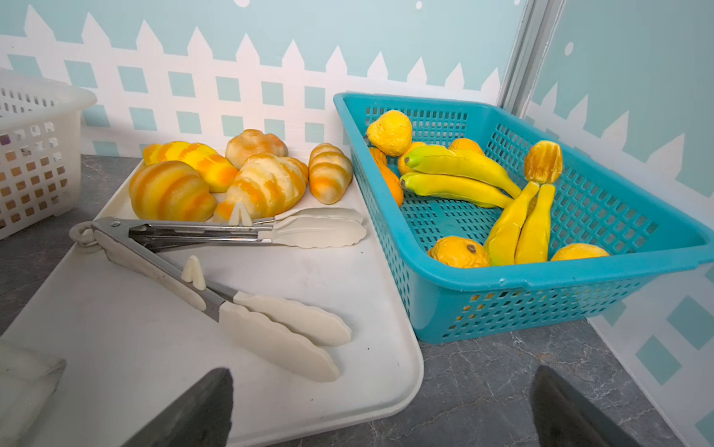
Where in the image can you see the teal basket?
[566, 294]

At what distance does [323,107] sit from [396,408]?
0.395 m

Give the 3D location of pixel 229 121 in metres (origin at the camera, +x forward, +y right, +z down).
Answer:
(0.472, -0.188, -0.143)

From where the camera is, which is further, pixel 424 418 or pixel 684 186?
pixel 684 186

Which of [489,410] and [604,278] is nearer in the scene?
[604,278]

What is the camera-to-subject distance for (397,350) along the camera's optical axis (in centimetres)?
23.6

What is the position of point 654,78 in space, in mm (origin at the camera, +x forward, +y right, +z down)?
(262, 282, -128)

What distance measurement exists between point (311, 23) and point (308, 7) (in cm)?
1.8

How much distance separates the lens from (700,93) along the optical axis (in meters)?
0.227

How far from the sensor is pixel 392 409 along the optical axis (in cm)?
19.6

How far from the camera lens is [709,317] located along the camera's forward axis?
0.221 m

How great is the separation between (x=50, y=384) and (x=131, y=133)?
38.1 cm

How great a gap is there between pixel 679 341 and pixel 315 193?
381 mm

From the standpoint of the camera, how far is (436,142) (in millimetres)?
476

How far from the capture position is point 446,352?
9.56 inches

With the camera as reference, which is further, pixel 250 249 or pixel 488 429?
pixel 250 249

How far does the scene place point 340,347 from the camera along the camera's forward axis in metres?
0.236

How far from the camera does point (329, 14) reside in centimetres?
40.4
